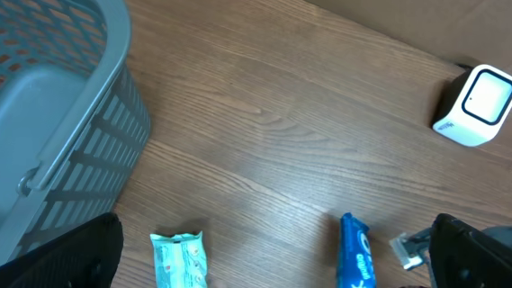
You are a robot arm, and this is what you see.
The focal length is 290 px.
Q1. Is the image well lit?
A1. Yes, the scene is lit well enough to see the objects clearly.

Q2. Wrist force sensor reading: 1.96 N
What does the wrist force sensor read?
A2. The wrist force sensor reads 1.96 N.

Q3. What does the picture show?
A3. A wooden surface holds a blue-grey plastic basket, a teal packet, a blue packet and a small white block-like object with a black edge, with dark gripper parts at the bottom.

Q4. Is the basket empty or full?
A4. The part of the basket in view looks empty.

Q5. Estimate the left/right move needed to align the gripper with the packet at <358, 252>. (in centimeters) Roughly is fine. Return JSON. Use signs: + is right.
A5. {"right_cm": 12}

